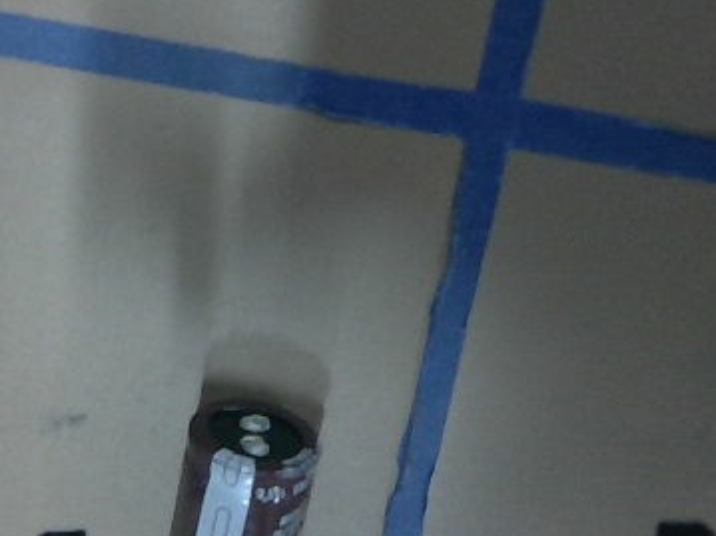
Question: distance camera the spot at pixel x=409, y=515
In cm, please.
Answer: Looks like 23.3 centimetres.

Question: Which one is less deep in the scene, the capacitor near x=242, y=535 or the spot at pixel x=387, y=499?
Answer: The capacitor near x=242, y=535, by the look of it.

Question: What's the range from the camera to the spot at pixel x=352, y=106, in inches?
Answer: 7.9 inches or so.

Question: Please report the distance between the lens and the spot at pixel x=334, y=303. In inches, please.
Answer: Maybe 8.5 inches.

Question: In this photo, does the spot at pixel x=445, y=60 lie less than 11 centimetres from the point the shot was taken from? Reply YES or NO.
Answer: NO

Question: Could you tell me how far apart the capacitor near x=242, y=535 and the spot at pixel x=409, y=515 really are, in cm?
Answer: My estimate is 5.0 centimetres.

